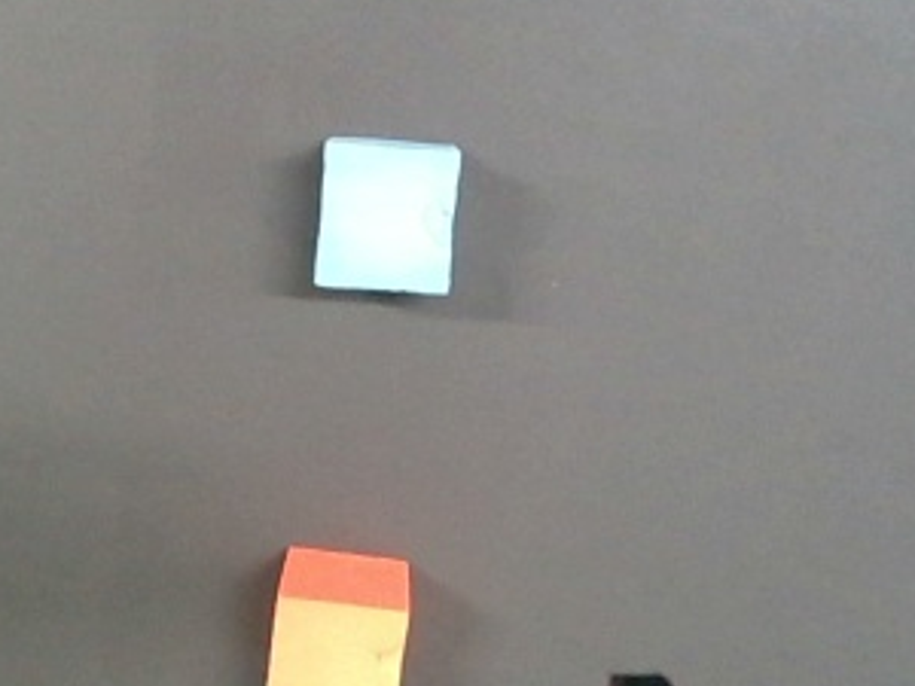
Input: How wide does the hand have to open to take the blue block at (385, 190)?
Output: About 2.2 inches
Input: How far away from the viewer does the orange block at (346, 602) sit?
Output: About 21.1 inches
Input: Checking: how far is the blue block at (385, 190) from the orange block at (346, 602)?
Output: About 7.4 inches
